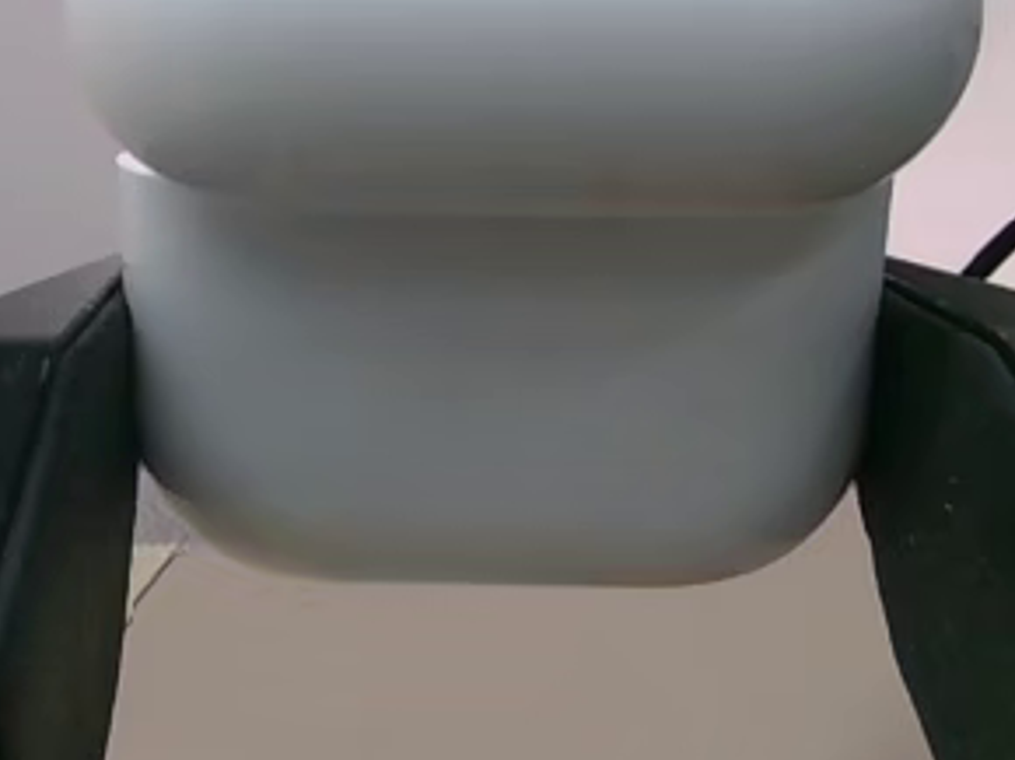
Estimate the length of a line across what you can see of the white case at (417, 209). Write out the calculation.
Real size ~ 4.7 cm
Edges: (122, 207), (885, 213)
Size in the image = sqrt((885 - 122)**2 + (213 - 207)**2) = 763 px
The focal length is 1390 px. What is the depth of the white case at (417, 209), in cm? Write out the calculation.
Depth = focal length * real size / size in the image = 1390 * 4.7 / 763 = 8.6 cm
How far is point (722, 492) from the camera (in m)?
0.086
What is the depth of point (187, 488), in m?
0.090
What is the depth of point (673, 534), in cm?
8.7
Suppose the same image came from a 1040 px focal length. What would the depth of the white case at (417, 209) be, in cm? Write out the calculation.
Depth = focal length * real size / size in the image = 1040 * 4.7 / 763 = 6.4 cm
